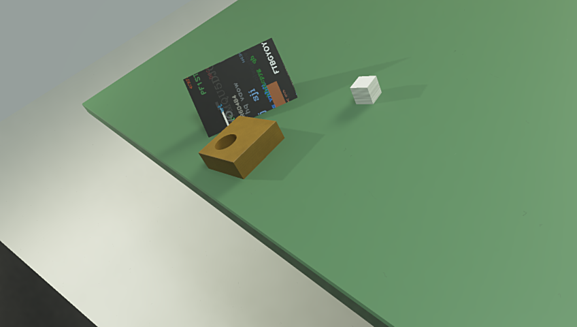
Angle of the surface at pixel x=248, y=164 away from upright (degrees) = 0
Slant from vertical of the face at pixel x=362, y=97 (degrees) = 0
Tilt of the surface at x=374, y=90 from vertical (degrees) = 0
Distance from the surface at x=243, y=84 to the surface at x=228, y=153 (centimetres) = 16
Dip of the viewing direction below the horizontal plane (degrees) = 33
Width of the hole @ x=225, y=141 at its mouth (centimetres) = 3
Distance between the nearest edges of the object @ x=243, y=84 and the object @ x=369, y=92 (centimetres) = 11
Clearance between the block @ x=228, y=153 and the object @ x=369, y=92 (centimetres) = 11
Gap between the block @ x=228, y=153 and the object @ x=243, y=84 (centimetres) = 3
